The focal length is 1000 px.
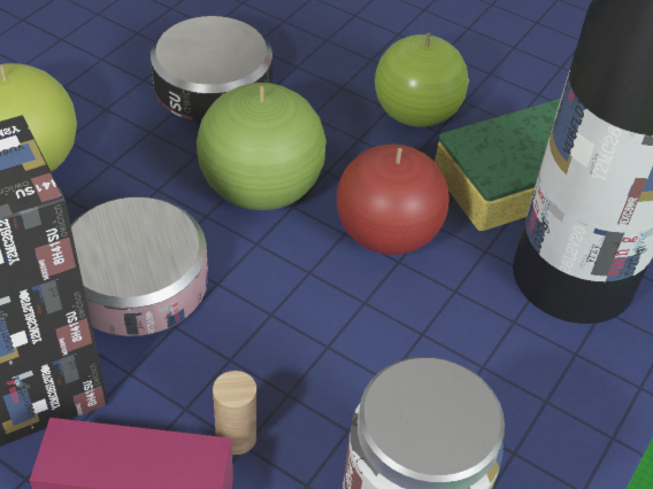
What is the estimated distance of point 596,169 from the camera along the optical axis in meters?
0.51

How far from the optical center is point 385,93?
67.8cm

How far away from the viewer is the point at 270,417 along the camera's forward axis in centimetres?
54.3

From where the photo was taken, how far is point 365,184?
58.6 centimetres

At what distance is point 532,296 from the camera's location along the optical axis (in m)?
0.60

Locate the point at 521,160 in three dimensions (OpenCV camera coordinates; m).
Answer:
(0.124, -0.054, 0.639)

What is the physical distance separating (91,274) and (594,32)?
0.30 meters

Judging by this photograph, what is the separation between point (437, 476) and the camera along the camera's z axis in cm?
41.0

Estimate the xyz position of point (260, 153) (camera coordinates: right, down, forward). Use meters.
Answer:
(-0.039, -0.054, 0.591)

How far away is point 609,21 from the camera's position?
18.40 inches

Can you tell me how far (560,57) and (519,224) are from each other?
184 mm

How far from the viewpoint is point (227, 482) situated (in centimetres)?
48.7

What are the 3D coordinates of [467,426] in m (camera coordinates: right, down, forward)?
(0.060, 0.078, 0.427)

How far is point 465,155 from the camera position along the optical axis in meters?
0.64
